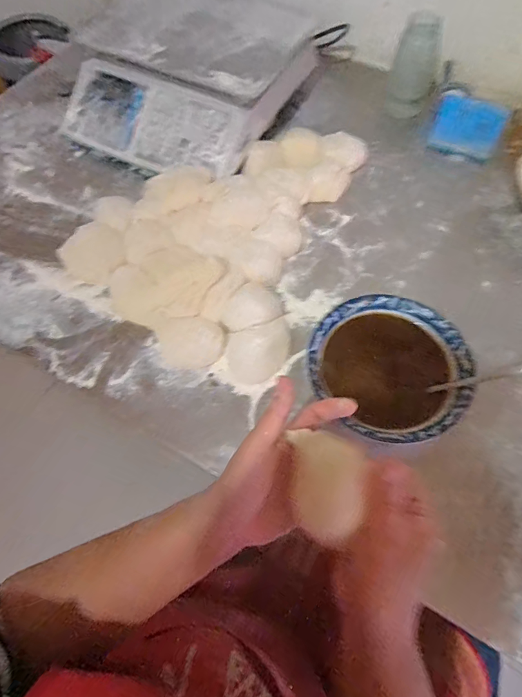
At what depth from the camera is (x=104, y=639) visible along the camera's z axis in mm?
292

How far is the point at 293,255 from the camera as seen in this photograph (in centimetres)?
57.0

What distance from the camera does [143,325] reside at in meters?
0.524

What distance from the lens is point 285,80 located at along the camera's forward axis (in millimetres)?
638

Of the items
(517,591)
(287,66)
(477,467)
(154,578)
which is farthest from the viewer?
(287,66)

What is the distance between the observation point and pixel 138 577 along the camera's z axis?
0.299 meters

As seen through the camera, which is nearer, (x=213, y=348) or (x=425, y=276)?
(x=213, y=348)

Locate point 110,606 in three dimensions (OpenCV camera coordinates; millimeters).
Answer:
(-111, 191, 295)

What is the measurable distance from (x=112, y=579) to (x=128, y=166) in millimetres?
608

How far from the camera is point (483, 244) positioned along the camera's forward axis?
0.573m

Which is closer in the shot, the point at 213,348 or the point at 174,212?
the point at 213,348

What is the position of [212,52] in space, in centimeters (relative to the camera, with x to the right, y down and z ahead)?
(-7.6, -46.9, 63.6)

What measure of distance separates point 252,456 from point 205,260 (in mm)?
316

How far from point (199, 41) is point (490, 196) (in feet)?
1.719

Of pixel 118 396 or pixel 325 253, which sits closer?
pixel 118 396

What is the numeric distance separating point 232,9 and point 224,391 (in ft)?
2.184

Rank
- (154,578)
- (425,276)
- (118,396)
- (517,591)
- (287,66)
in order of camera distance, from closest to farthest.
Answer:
(154,578) < (517,591) < (118,396) < (425,276) < (287,66)

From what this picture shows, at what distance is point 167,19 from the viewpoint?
677mm

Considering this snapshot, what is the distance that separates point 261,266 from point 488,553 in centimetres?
41.5

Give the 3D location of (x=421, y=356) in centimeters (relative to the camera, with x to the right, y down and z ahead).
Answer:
(18.2, 0.9, 45.4)

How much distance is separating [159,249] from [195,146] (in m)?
0.199

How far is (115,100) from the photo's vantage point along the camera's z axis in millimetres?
647

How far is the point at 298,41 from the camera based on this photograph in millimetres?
637
